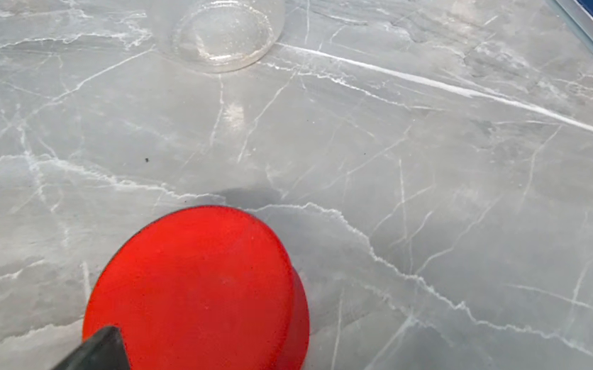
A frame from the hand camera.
Seen from the camera, point [198, 123] lies at a depth of 10 in.
The distance from point [504, 254] to point [137, 71] is 8 in.
The distance between the camera and point [504, 268] comes out to 8 in.
The camera sees point [504, 254] at a depth of 8 in.
Measured from the camera, the closer of point [137, 71] and point [300, 341] is point [300, 341].
The range from the camera to point [552, 116] is 9 in.
From the viewpoint of this photo, point [532, 227] is 8 in away.
